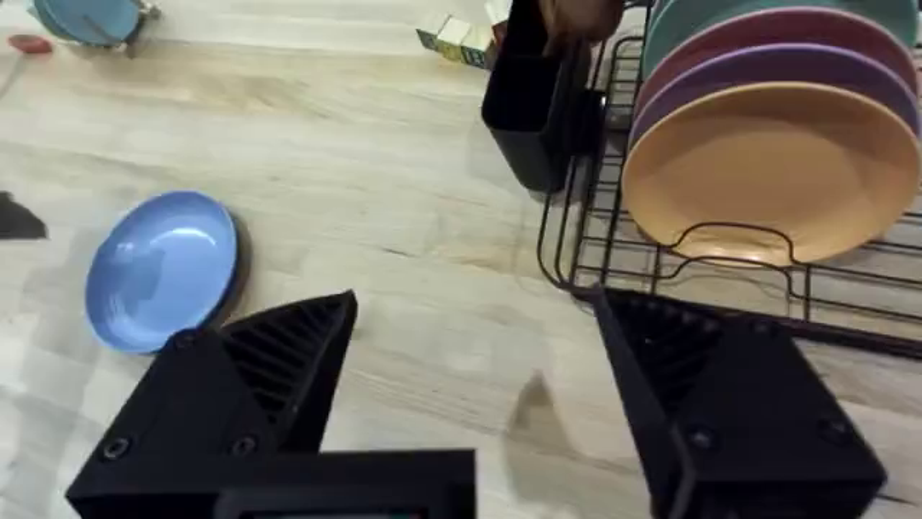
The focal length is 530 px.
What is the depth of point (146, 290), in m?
0.562
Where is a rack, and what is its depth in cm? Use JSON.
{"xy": [749, 274], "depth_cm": 42.8}
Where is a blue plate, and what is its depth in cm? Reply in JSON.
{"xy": [163, 270], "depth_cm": 56.7}
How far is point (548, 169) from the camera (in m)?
0.418
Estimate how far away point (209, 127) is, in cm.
63.1
